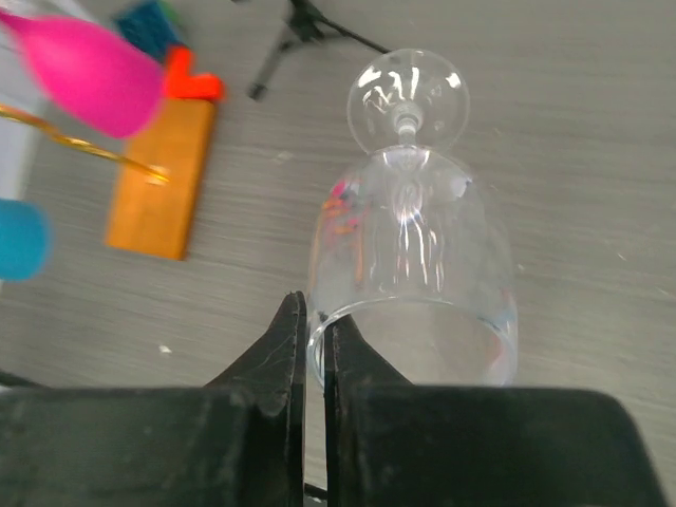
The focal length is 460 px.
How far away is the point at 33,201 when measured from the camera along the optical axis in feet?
2.240

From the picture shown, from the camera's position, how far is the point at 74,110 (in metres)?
0.372

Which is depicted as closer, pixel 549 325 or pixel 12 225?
pixel 12 225

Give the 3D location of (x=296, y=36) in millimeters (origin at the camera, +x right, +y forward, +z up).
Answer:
(-55, 593, 283)

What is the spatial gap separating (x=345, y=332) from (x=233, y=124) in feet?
1.799

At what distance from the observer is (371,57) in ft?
1.844

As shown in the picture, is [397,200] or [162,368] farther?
[162,368]

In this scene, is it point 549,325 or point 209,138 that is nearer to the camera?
point 549,325

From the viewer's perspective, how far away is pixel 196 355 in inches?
22.76

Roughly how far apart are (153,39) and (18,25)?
31.3cm

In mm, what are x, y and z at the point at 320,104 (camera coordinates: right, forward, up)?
(-22, 573, 187)

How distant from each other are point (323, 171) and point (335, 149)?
31mm

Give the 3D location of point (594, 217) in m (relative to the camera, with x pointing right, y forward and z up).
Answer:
(0.264, 0.476, 0.038)

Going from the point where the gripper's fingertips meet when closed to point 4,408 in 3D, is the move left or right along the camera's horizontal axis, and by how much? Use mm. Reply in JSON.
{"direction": "left", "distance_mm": 18}

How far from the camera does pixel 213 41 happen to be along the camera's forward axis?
2.057ft

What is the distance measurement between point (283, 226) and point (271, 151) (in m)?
0.100

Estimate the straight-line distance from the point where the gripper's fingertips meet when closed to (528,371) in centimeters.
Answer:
39.8

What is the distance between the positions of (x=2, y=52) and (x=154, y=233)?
1.420ft

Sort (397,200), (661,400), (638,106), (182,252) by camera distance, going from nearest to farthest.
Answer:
(397,200)
(661,400)
(638,106)
(182,252)

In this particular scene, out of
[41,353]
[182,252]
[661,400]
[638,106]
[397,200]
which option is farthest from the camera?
[41,353]

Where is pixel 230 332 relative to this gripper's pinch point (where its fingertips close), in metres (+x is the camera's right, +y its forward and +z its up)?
(-0.128, 0.420, -0.081)

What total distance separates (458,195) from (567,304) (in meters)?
0.396

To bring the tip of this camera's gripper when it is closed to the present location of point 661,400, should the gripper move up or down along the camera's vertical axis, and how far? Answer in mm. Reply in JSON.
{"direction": "down", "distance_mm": 124}

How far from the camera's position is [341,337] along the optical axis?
0.105m

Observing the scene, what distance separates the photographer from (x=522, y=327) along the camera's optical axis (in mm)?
482

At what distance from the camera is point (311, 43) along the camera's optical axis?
1.923 feet

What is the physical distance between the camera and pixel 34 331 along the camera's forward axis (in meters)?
0.654
